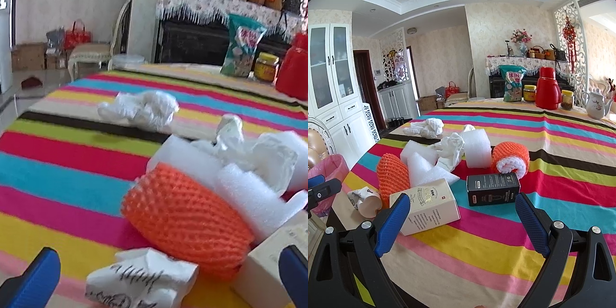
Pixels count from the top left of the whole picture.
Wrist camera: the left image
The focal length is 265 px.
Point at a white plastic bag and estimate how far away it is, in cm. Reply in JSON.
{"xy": [141, 108], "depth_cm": 42.8}
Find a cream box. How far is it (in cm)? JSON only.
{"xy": [264, 268], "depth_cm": 18.4}
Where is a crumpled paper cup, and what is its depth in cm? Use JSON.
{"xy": [141, 286], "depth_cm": 16.9}
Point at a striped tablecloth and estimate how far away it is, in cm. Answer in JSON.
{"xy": [68, 168], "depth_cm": 33.7}
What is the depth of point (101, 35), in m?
3.557
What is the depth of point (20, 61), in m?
3.257
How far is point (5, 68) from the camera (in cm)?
255.5
